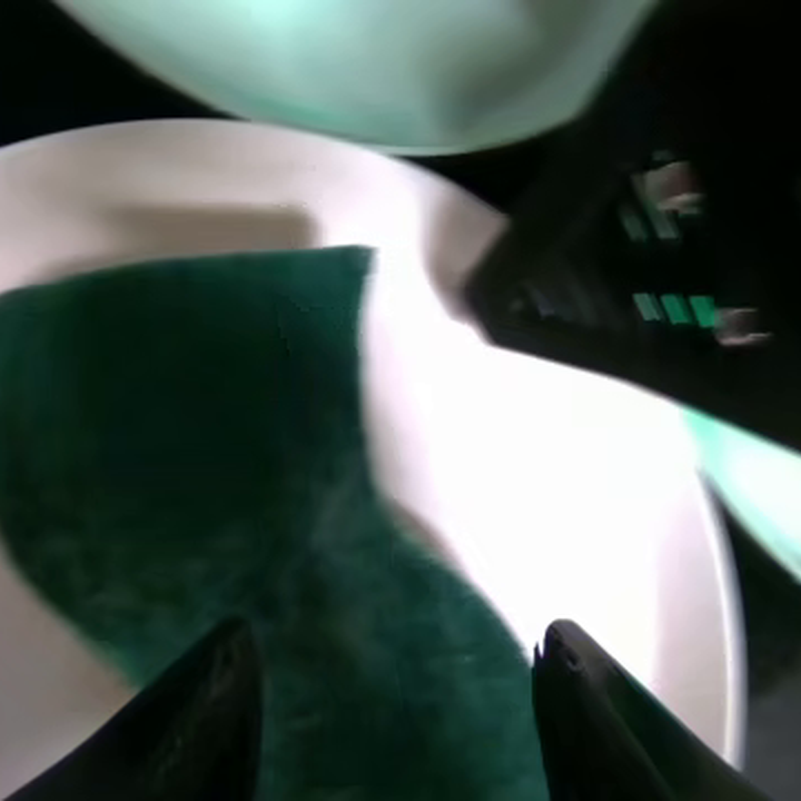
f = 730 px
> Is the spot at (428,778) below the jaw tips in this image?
Yes.
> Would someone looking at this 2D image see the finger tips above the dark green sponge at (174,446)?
No.
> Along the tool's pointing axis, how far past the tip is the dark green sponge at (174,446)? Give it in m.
0.037 m ahead.
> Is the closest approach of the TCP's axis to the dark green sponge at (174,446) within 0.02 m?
No
